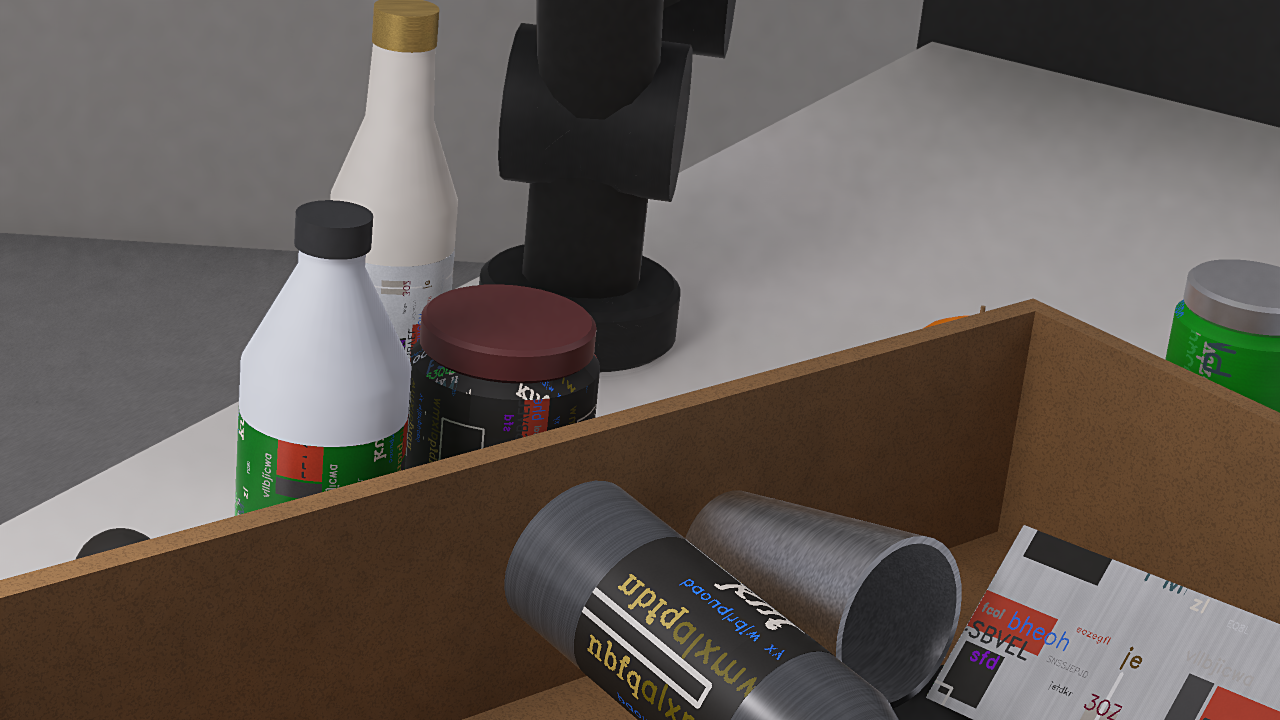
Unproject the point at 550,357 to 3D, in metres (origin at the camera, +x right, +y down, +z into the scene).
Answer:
(-0.037, -0.001, 1.088)

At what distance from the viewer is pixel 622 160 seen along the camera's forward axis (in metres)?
1.38

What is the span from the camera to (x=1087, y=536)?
124.6 centimetres

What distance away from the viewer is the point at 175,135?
3.53 meters

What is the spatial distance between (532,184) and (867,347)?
30.4 cm

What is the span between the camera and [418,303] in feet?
4.07

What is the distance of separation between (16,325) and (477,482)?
2.37 metres

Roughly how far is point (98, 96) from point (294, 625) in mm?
2607

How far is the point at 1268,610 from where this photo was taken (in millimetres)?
1173

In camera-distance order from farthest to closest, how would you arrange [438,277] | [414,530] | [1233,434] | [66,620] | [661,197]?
[661,197] > [438,277] > [1233,434] > [414,530] > [66,620]

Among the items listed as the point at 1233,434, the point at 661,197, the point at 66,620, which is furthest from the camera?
the point at 661,197

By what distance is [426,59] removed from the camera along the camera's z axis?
121.1 centimetres

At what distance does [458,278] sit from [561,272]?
216.8 cm

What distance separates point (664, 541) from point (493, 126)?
266.6 centimetres

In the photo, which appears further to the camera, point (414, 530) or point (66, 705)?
point (414, 530)

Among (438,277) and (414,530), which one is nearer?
(414,530)

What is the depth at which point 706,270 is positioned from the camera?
1576mm

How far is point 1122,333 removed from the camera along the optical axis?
1.55m

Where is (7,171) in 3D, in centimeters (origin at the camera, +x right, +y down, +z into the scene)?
(-84.5, -25.2, 353.6)

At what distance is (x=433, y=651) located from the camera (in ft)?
3.47

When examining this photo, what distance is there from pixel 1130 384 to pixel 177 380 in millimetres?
2138

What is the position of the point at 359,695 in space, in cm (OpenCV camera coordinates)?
(-11.0, 13.2, 104.0)

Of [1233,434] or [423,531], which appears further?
[1233,434]
